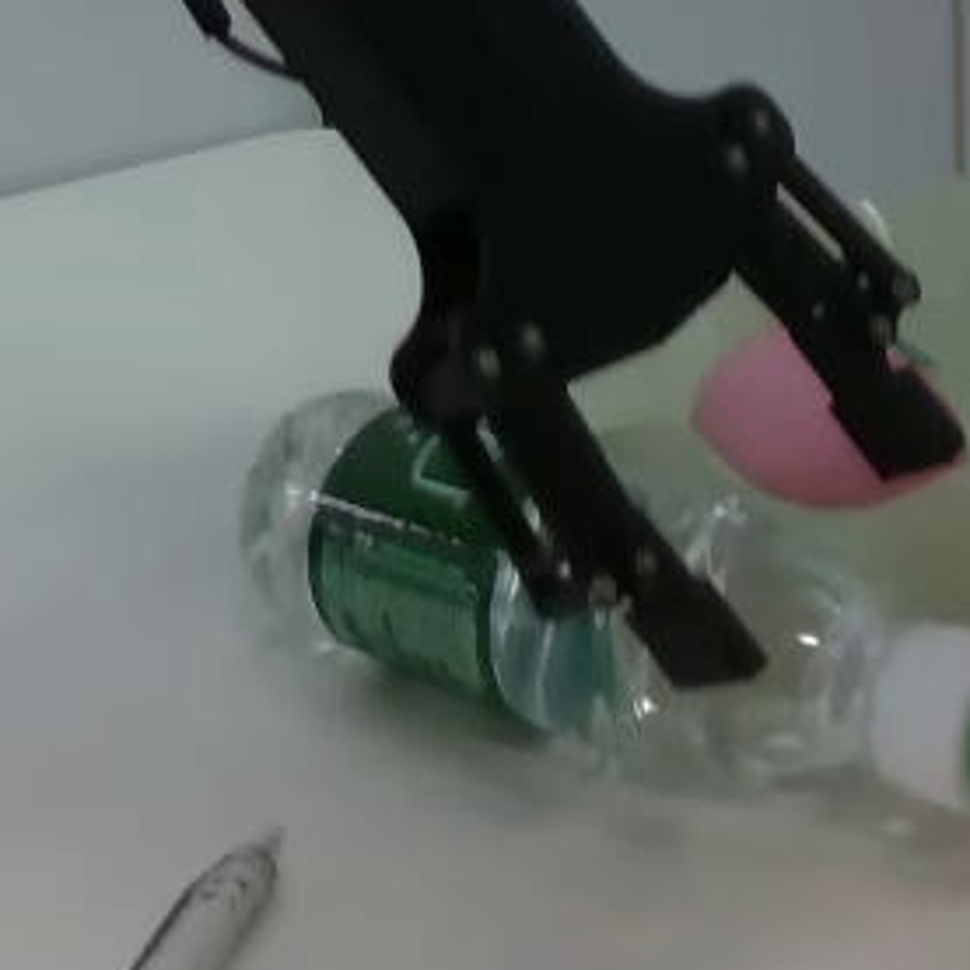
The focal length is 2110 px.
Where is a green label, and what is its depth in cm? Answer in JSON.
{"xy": [411, 551], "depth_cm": 46.5}
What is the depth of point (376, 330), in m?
0.737
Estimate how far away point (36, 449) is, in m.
0.665
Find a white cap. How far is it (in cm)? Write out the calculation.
Position in the image: (947, 740)
Opposite edges: (940, 802), (960, 628)
Apparent span = √((960 − 940)² + (802 − 628)²) = 175 px
True span ≈ 3.2 cm
Distance = focal length × true span / apparent span = 2110 × 3.2 / 175 = 38.6 cm
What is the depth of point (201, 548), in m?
0.584
